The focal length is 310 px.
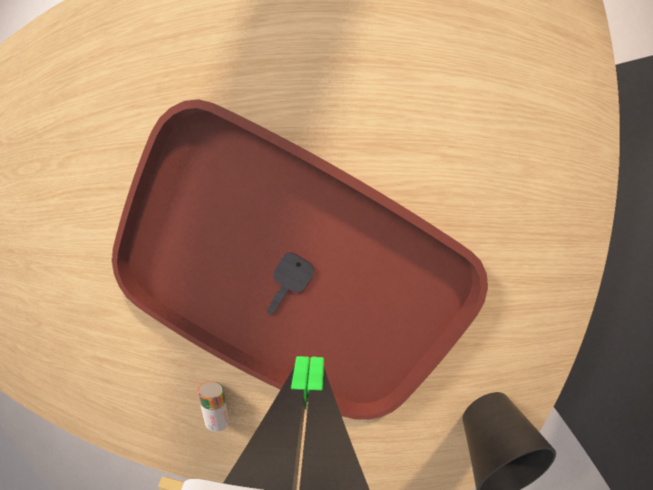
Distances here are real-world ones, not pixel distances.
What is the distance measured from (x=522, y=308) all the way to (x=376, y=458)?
23.3 cm

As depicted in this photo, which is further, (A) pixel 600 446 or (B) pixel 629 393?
(A) pixel 600 446

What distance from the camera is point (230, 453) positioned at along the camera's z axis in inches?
11.93

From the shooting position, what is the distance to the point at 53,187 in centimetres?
22.7

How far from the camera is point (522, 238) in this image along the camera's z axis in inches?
8.68

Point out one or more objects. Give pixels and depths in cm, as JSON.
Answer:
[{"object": "battery", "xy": [213, 406], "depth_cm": 25.0}, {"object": "tray", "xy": [268, 208], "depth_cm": 22.1}, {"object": "key", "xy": [290, 277], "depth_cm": 23.1}, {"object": "cup", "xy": [502, 444], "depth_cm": 19.2}]

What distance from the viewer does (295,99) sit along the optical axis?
7.98 inches

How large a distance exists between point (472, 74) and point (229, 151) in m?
0.193

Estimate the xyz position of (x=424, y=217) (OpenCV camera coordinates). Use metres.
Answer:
(0.074, -0.021, 0.221)

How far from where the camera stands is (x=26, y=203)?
0.233m

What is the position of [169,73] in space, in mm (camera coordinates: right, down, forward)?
(-128, -140, 198)

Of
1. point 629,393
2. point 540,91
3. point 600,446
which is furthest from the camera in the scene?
point 600,446

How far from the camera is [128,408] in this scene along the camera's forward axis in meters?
0.298

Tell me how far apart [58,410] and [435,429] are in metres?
0.590

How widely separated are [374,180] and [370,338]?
0.129m

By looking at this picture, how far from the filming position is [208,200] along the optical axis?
8.72 inches

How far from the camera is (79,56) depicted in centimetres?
19.1

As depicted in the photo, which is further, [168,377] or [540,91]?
[168,377]
